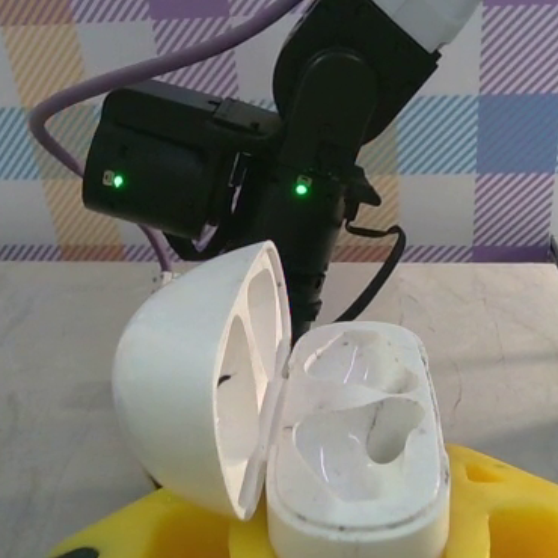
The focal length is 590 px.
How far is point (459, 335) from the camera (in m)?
0.507
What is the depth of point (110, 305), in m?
0.580
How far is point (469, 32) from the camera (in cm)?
60.7
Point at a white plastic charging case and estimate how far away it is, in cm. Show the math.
Position in the image: (192, 343)
Endpoints: (158, 292), (442, 551)
Span in pixels = sqrt((442 - 158)**2 + (551 - 292)**2) = 384 px
Real span ~ 4.4 cm
Depth = focal length * real span / span in pixels = 590 * 4.4 / 384 = 6.8 cm
